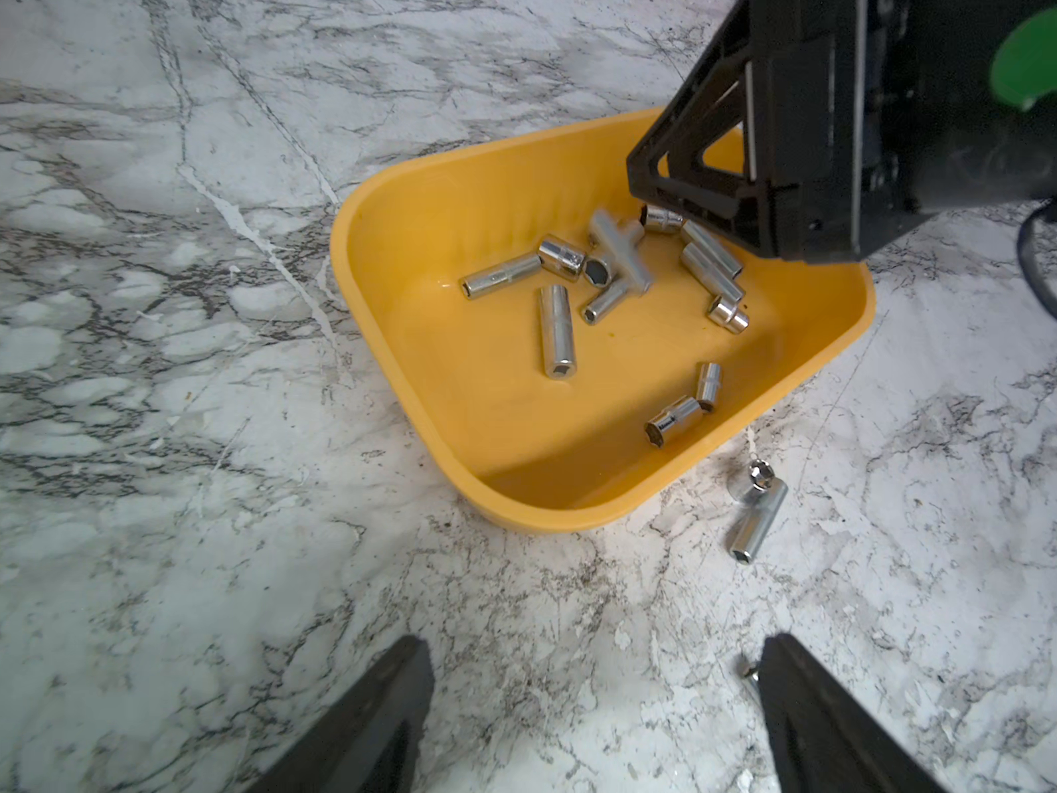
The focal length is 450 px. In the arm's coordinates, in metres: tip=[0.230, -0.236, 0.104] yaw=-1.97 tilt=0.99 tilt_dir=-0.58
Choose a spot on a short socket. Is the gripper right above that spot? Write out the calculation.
Short socket: at (758, 474)
Going straight down, the gripper lands at: (524, 655)
Gap right in the image ≈ 0.107 m
Gap up in the image ≈ 0.072 m
Image right, in the arm's axes = (cos(yaw), sin(yaw)) = (cos(-1.97), sin(-1.97)) = (-0.389, -0.921)
Image up, in the arm's axes = (-sin(yaw), cos(yaw)) = (0.921, -0.389)
Move = gap right × image right + gap up × image up = 0.107 × (-0.389, -0.921) + 0.072 × (0.921, -0.389) = (0.025, -0.127) m
Target = tip + move = (0.230, -0.236) + (0.025, -0.127) = (0.255, -0.363) m
Distance to move = √(0.025² + (-0.127)²) = 0.129 m
Lined up (within 0.02 m)? 0.129 ≥ 0.02, so no
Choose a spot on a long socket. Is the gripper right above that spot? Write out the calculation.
Long socket: at (758, 524)
Going straight down, the gripper lands at: (524, 655)
Gap right in the image ≈ 0.108 m
Gap up in the image ≈ 0.052 m
Image right, in the arm's axes = (cos(yaw), sin(yaw)) = (cos(-1.97), sin(-1.97)) = (-0.389, -0.921)
Image up, in the arm's axes = (-sin(yaw), cos(yaw)) = (0.921, -0.389)
Move = gap right × image right + gap up × image up = 0.108 × (-0.389, -0.921) + 0.052 × (0.921, -0.389) = (0.006, -0.120) m
Target = tip + move = (0.230, -0.236) + (0.006, -0.120) = (0.236, -0.356) m
Distance to move = √(0.006² + (-0.120)²) = 0.120 m
Lined up (within 0.02 m)? 0.120 ≥ 0.02, so no
